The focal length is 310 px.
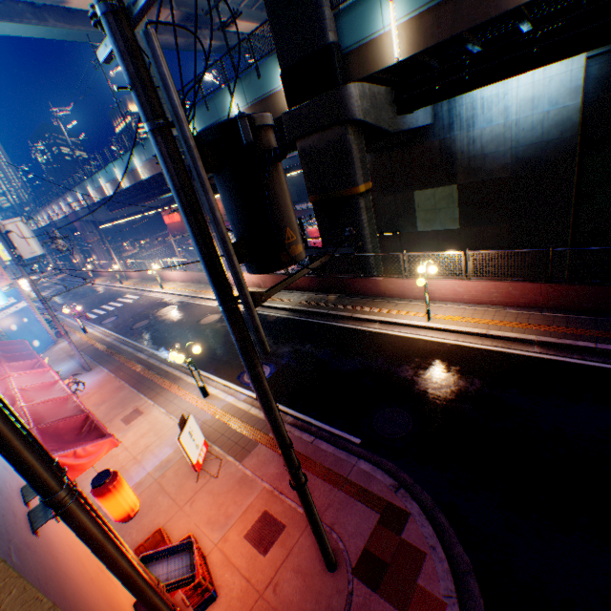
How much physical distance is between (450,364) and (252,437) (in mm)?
6609

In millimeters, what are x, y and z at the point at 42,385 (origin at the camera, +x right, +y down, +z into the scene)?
(-6329, 1918, 7352)

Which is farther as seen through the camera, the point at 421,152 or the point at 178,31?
the point at 178,31

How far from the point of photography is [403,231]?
80.5 feet

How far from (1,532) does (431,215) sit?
24848mm

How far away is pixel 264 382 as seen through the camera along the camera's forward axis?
3.87 meters

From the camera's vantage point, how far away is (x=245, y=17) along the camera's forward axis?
35438 mm

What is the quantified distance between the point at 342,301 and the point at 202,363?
24.4 feet

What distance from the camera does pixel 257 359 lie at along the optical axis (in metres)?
3.74

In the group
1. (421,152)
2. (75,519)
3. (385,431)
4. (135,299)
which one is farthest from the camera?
(135,299)

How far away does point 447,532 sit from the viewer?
19.1 ft

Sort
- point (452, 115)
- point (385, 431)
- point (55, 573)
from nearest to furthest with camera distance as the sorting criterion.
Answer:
1. point (55, 573)
2. point (385, 431)
3. point (452, 115)

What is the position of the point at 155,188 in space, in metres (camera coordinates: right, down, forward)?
(-17.17, -13.35, 34.88)

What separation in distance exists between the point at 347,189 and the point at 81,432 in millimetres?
14005

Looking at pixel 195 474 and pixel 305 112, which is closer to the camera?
pixel 195 474

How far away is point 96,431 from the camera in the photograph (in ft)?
17.8

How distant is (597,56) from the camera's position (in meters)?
15.7

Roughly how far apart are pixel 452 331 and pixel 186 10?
3982cm

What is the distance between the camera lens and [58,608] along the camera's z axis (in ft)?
7.27

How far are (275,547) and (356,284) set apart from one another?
38.1ft

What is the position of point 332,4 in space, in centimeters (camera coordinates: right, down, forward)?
(110, -1220, 1238)

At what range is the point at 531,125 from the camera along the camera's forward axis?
17000mm

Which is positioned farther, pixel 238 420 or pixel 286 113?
pixel 286 113
